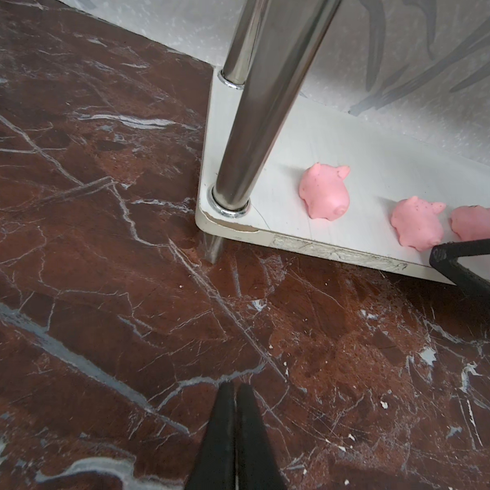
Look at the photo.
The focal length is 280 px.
<question>From the camera's viewpoint, should the pale pink pig-shaped toy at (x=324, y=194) be moved left or right to close the sideways gap to the pig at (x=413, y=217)?</question>
<answer>Right.</answer>
<question>Nudge the pig a little rightward in the picture: are the pale pink pig-shaped toy and the pig then further apart or closer together?</question>
<answer>Further apart.</answer>
